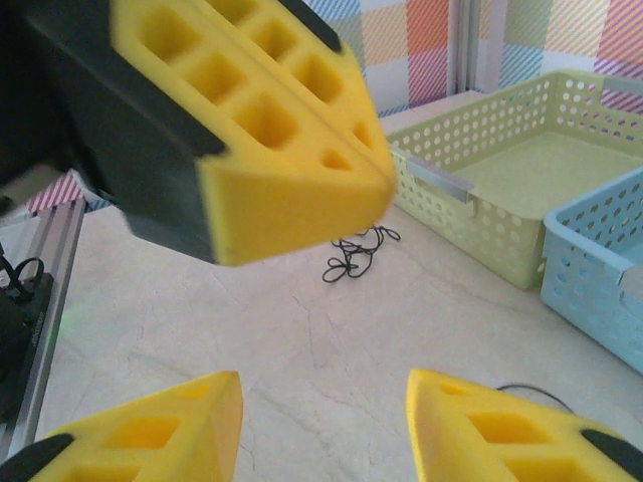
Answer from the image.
The camera depth at the point at (418, 280) is 363 mm.
From where the picture was taken, the point at (323, 465) is about 248 mm away.
The estimated depth of the point at (442, 59) from the camera is 749 mm.
Looking through the camera, the point at (24, 403) is about 326 mm away.
The camera sees the point at (17, 34) at a depth of 69 mm.
Relative to the camera, the point at (52, 343) sits at a depth of 380 mm.
